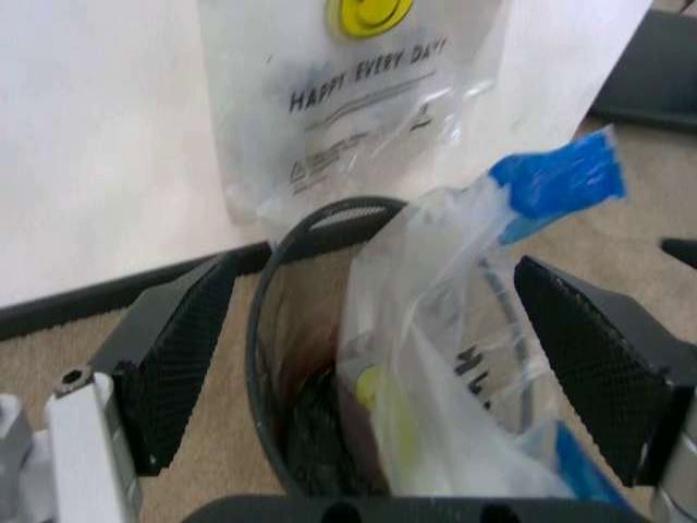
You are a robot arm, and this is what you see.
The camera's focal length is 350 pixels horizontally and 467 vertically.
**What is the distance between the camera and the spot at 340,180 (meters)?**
It's 0.427 m away.

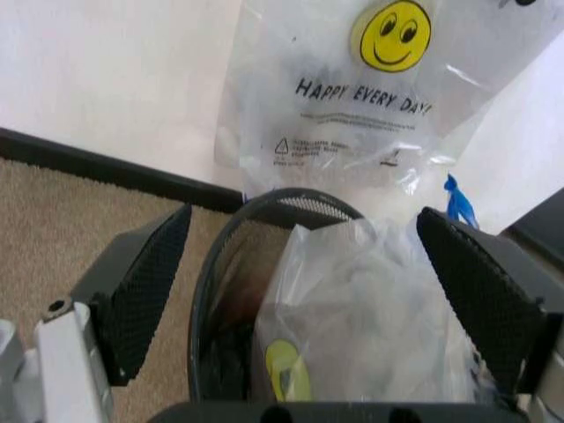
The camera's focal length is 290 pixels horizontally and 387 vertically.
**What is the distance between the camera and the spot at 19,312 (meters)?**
It's 0.385 m away.

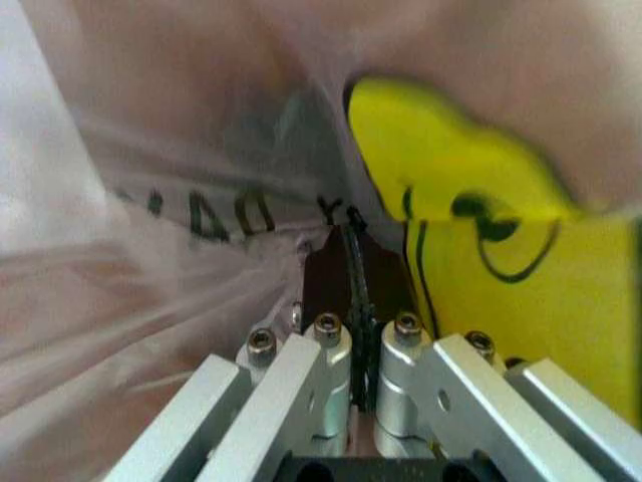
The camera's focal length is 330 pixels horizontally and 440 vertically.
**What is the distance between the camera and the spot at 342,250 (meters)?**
It's 0.130 m away.

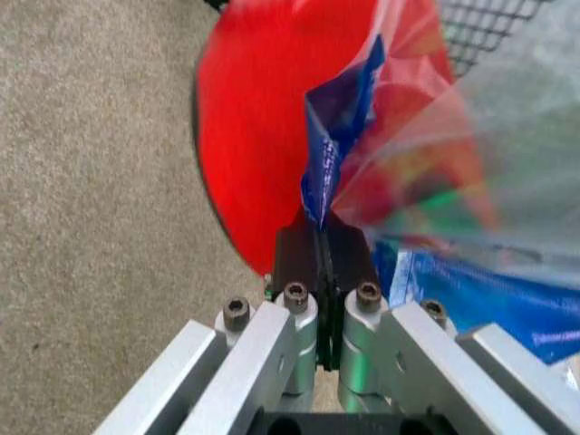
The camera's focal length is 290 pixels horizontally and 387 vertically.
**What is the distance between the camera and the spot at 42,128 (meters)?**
It's 0.294 m away.

